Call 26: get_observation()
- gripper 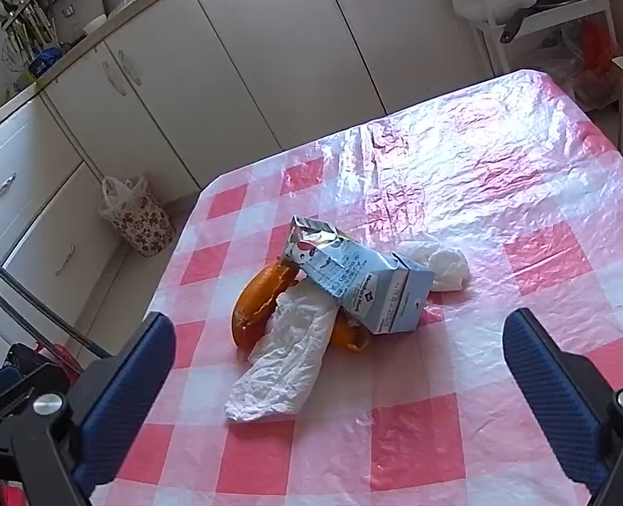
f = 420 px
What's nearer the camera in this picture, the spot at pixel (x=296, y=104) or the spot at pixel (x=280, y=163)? The spot at pixel (x=280, y=163).
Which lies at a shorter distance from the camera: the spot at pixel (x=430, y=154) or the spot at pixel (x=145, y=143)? The spot at pixel (x=430, y=154).
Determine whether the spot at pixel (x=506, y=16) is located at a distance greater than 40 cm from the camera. Yes.
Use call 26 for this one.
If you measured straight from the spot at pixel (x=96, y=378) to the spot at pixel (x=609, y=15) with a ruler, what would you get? 119 cm.
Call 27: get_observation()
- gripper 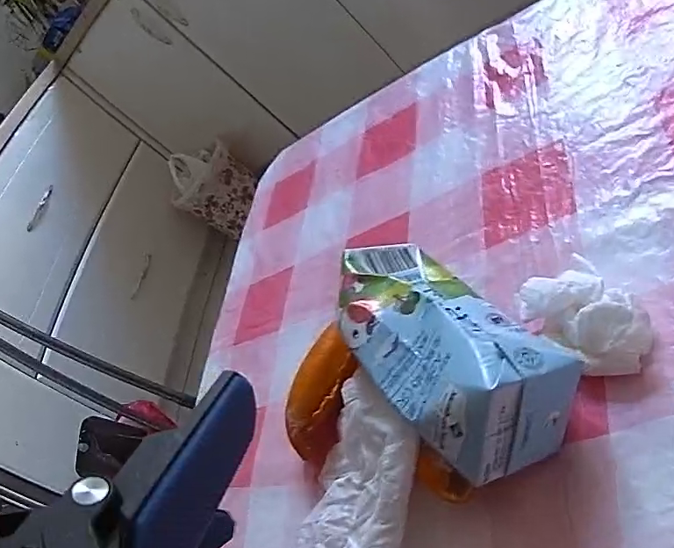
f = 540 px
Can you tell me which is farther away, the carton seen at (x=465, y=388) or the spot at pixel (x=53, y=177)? The spot at pixel (x=53, y=177).
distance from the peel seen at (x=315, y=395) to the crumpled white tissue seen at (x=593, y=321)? 15 cm.
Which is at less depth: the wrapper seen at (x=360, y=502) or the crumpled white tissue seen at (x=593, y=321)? The crumpled white tissue.
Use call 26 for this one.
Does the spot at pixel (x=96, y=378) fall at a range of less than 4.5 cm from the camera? No.
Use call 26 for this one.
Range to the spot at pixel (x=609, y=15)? 72 cm.
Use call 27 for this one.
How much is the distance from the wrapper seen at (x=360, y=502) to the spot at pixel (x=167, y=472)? 16 cm.
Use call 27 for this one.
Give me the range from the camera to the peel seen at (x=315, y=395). 28 cm.
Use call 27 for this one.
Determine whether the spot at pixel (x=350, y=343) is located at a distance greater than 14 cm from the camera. Yes.
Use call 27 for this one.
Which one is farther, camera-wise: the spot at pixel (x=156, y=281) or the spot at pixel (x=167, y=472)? The spot at pixel (x=156, y=281).
